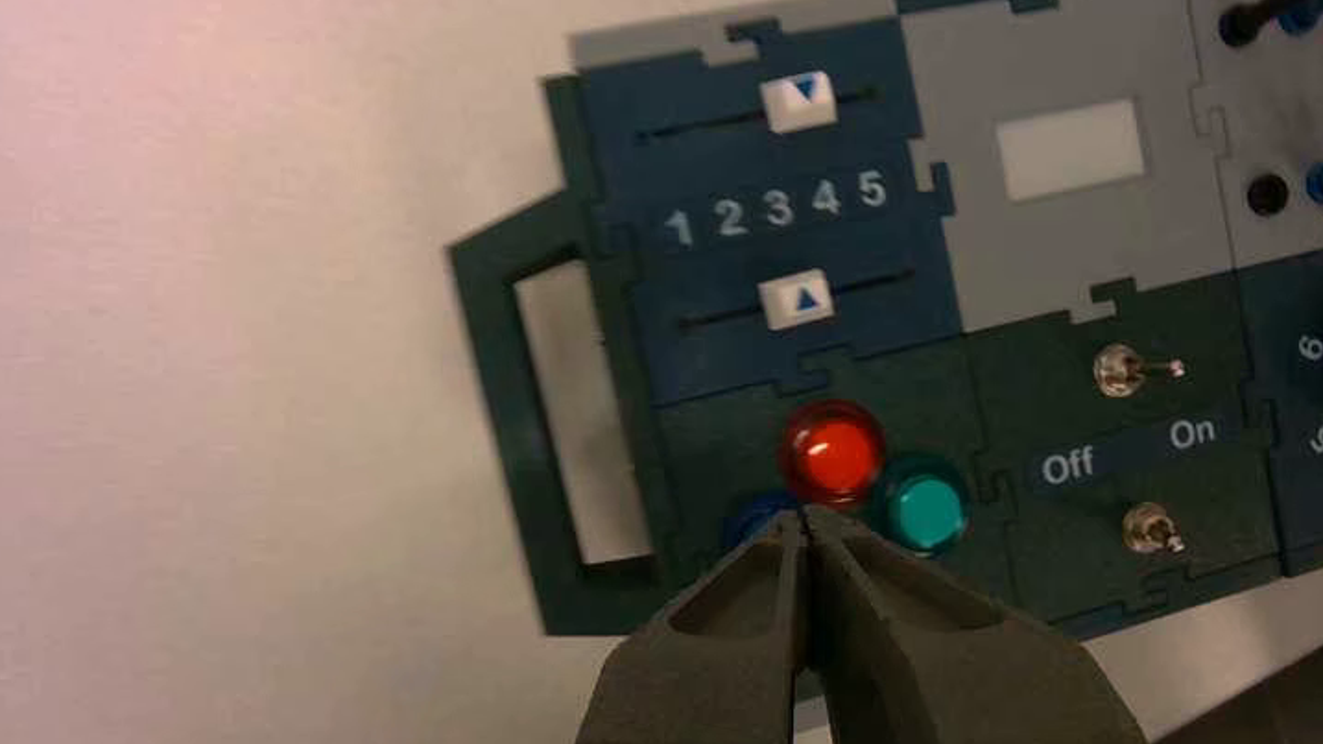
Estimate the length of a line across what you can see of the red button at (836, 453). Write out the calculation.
Actual span ~ 3.1 cm
Edge pixels: (782, 443), (884, 462)
Span in pixels = sqrt((884 - 782)**2 + (462 - 443)**2) = 104 px
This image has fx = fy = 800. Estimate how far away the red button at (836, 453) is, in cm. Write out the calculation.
Depth = focal length * actual span / span in pixels = 800 * 3.1 / 104 = 23.8 cm
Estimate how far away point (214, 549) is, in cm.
30.2
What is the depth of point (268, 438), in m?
0.303
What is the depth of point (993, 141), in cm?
25.2
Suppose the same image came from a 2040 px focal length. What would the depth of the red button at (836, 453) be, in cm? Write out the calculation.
Depth = focal length * actual span / span in pixels = 2040 * 3.1 / 104 = 60.8 cm
